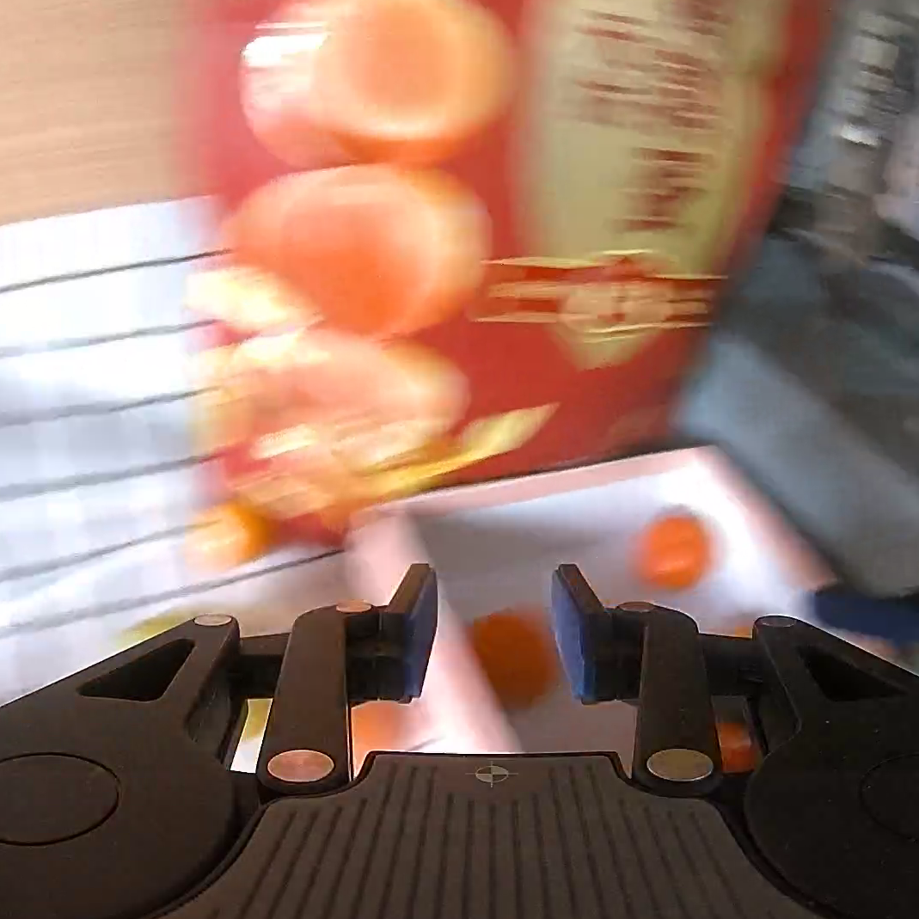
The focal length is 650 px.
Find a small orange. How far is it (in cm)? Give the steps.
Location: (676, 548)
Edges: (673, 512), (673, 589)
Size in pixels = 589 - 512 = 77 px
True size ~ 4.2 cm
Distance = focal length * true size / size in pixels = 650 * 4.2 / 77 = 35.5 cm
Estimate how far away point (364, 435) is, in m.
0.28
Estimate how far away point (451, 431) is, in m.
0.28
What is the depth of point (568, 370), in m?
0.29
